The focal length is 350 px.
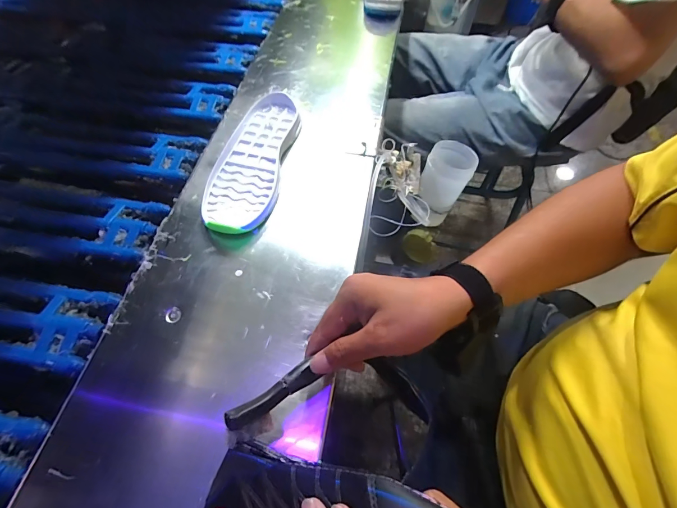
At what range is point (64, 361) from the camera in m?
0.369

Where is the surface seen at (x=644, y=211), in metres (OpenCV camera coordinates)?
(0.257, -0.036, 0.291)

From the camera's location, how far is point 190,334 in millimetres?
352

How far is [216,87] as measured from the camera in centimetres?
61.0

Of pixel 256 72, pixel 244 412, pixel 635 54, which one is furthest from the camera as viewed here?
pixel 256 72

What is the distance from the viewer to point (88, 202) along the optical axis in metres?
0.485

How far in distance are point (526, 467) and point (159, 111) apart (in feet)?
2.280

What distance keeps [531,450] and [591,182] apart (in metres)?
0.256

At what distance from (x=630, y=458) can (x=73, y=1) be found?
121.3 centimetres

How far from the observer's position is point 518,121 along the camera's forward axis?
2.324ft

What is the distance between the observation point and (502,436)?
0.345m

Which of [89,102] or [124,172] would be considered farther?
[89,102]

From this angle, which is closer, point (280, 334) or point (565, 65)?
point (280, 334)

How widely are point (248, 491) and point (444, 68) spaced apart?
0.937 m

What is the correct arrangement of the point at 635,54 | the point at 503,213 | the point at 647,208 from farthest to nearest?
1. the point at 503,213
2. the point at 635,54
3. the point at 647,208

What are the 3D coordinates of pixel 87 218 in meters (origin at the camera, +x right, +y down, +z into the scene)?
(-0.338, -0.048, 0.467)

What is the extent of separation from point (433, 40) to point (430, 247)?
51.1 centimetres

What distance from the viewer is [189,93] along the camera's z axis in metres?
0.603

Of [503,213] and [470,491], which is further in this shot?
[503,213]

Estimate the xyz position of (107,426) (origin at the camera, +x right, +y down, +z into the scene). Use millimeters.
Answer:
(-210, 157, 315)

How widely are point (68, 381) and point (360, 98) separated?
0.537 m

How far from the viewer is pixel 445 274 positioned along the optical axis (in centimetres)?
29.5

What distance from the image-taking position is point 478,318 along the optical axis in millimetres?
280
